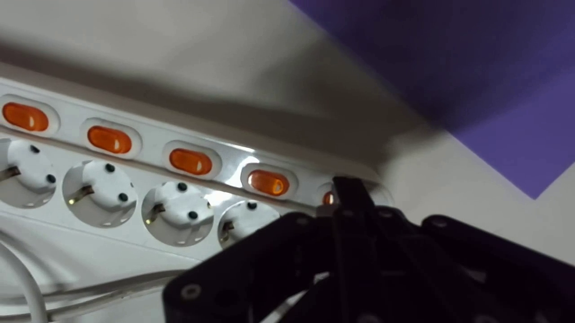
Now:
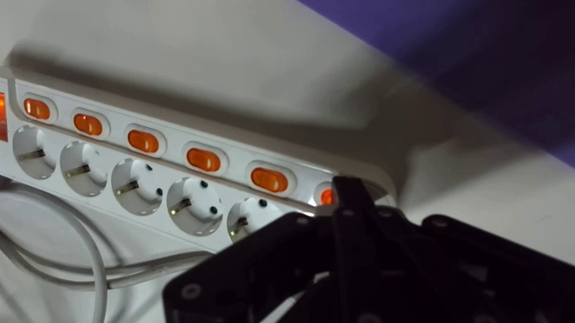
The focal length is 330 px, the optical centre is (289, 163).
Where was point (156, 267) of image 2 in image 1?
[113, 291]
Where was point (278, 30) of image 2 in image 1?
[286, 43]
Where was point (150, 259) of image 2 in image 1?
[102, 282]
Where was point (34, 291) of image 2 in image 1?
out of view
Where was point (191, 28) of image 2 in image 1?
[180, 25]
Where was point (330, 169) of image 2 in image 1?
hidden
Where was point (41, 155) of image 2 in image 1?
out of view
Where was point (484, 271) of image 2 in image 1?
on the gripper
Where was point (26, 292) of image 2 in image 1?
out of view
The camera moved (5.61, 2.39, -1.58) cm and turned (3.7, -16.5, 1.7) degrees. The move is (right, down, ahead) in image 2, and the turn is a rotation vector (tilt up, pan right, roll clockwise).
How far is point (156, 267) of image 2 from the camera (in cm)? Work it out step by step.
Same point in image 1: (113, 291)
Lens distortion: small
Corrected for the turn = (113, 291) rotated by (-3.7, 16.5, -1.7) degrees = (222, 305)
Disparity in x = 222 - 156 = 66 px
Pixels from centre = 222 - 289 = -67 px
Depth = (focal length × move right - pixels from centre × move ahead) / disparity = (330 × 5.61 - (-67) × (-1.58)) / 66 = (1851.3 - 105.86) / 66 = 1745.44 / 66 = 26.4 cm
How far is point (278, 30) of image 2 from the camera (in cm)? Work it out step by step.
Same point in image 1: (286, 43)
Lens distortion: small
Corrected for the turn = (286, 43) rotated by (-3.7, 16.5, -1.7) degrees = (379, 61)
Disparity in x = 379 - 278 = 101 px
Pixels from centre = 379 - 289 = 90 px
Depth = (focal length × move right - pixels from centre × move ahead) / disparity = (330 × 5.61 - 90 × (-1.58)) / 101 = (1851.3 - (-142.2)) / 101 = 1993.5 / 101 = 19.7 cm
